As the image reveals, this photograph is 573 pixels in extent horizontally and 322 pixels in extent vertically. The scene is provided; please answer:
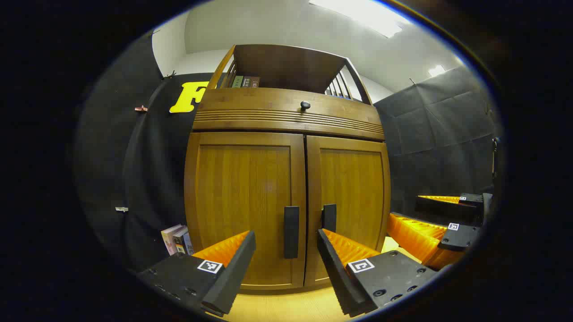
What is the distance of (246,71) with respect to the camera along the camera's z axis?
644mm

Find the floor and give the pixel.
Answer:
(277, 304)

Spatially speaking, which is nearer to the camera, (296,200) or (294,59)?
(296,200)

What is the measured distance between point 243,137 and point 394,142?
4.081 feet

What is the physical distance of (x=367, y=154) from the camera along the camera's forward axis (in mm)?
361

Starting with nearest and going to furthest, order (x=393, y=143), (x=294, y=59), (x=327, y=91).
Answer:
(x=294, y=59), (x=327, y=91), (x=393, y=143)

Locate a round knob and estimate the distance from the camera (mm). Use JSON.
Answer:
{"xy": [305, 105], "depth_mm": 335}

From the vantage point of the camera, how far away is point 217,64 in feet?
2.862

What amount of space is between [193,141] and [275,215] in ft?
0.886

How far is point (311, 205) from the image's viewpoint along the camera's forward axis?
1.012ft

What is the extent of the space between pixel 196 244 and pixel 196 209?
0.107 metres

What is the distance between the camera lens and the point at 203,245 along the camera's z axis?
24.4cm

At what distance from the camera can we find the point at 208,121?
0.302m

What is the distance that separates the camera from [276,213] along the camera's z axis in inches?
11.62

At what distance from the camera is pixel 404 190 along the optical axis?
0.851 meters

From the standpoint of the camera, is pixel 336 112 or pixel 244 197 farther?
pixel 336 112

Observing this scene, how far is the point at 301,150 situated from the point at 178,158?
0.719m

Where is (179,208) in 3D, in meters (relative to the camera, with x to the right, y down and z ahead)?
(-0.588, 0.290, 0.605)

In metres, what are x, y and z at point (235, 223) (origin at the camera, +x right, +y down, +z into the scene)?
(-0.107, 0.150, 0.275)
